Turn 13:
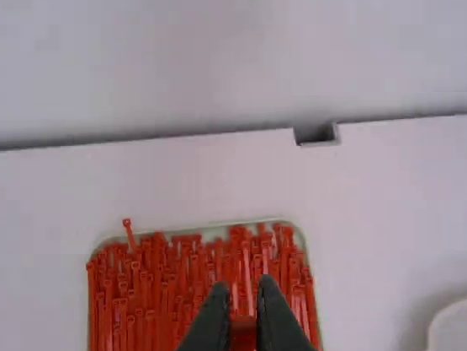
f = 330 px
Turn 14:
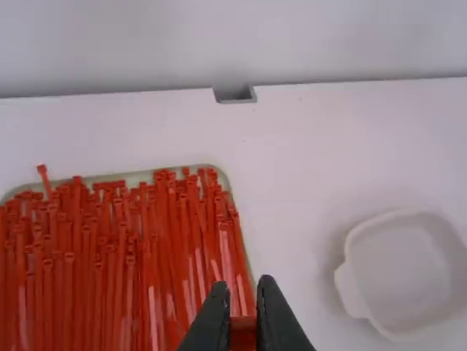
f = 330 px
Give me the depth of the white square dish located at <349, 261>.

Approx. 38.3 cm.

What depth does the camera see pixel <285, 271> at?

Approx. 40.4 cm.

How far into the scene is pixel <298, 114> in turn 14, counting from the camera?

Approx. 51.9 cm.

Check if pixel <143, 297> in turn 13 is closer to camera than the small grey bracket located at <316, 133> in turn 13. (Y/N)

Y.

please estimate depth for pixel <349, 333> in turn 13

Approx. 38.5 cm.

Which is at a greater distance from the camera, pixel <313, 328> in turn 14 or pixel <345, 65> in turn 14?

Pixel <345, 65> in turn 14.

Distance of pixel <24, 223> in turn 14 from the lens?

Approx. 35.4 cm.

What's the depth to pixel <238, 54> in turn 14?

Approx. 47.9 cm.

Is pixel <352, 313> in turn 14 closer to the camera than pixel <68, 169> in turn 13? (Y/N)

Y.

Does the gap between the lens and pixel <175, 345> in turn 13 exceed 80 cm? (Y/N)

N.

